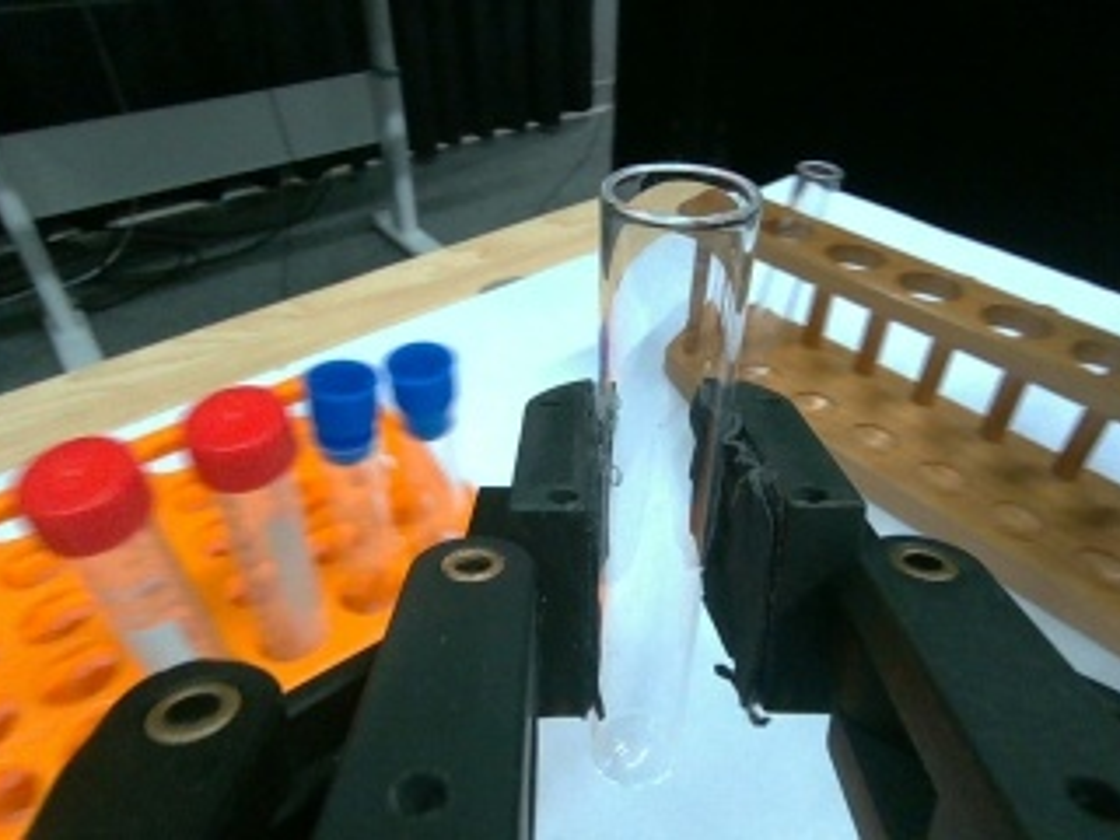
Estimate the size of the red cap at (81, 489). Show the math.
True span ≈ 2.2 cm
Opposite edges: (59, 445), (110, 548)
Span in pixels = √((110 − 59)² + (548 − 445)²) = 115 px
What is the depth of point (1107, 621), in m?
0.24
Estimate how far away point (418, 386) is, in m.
0.17
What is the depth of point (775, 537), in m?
0.07
